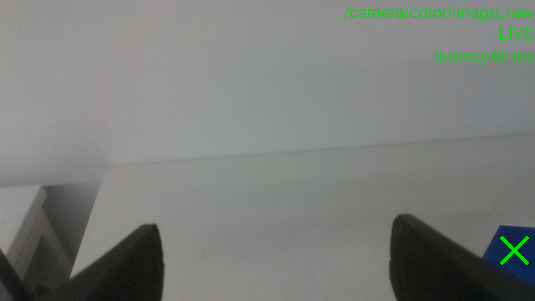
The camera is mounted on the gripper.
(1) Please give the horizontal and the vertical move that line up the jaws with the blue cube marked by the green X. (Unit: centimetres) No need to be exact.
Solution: 24 to the right, 16 down
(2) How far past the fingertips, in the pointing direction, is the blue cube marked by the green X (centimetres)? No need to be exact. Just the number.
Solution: 21
